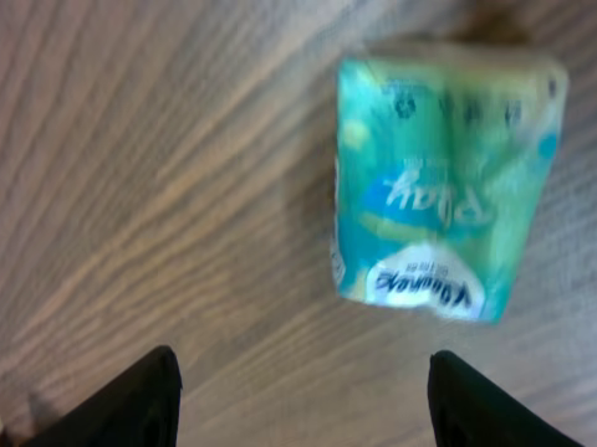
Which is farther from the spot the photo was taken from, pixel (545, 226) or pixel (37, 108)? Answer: Pixel (37, 108).
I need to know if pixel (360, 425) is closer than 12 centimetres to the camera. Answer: No.
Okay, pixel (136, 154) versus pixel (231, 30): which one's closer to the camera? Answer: Pixel (231, 30).
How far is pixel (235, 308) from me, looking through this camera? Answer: 18.4 centimetres.
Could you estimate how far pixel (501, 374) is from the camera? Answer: 16.1 centimetres.
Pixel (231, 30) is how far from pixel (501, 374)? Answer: 16.4 centimetres.
